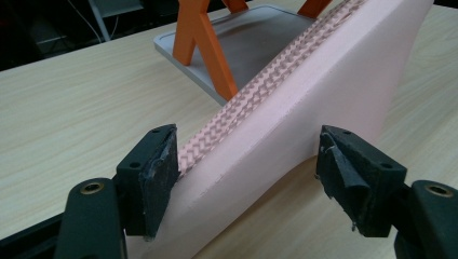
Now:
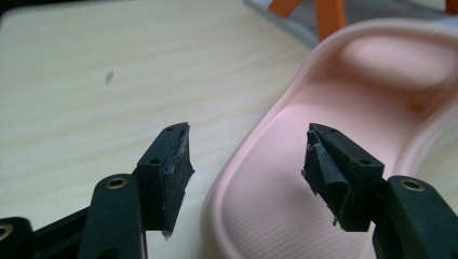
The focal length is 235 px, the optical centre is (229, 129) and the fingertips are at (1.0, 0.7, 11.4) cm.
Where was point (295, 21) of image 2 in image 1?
[195, 67]
